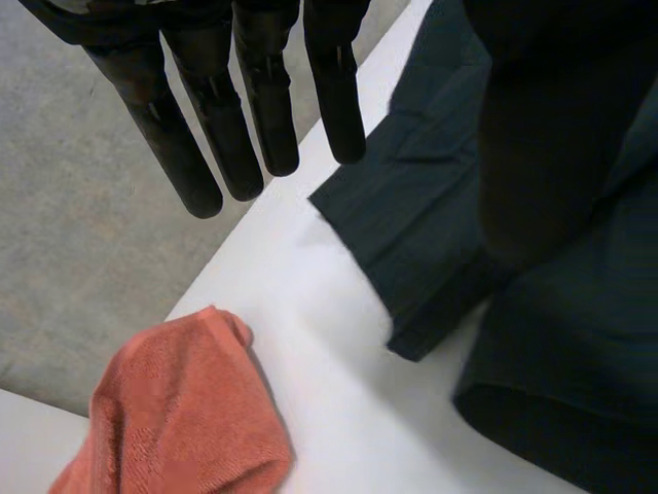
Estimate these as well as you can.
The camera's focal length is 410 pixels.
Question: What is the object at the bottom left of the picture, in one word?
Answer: Towel

Question: Tell me how far into the scene the spot at pixel (47, 429) sits, measured from the camera. Answer in cm. Return JSON.
Answer: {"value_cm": 53.3}

Question: For the orange towel at (175, 412) and the spot at pixel (354, 209), which is farther from the camera? Return JSON.
Answer: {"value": "spot at pixel (354, 209)"}

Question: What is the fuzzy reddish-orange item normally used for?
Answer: Drying or wiping things

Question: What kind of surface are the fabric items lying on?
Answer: They are lying on a smooth white surface, like a tabletop.

Question: Which is farther from the spot the photo was taken from, the spot at pixel (103, 77) or the spot at pixel (365, 457)? Return JSON.
Answer: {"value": "spot at pixel (103, 77)"}

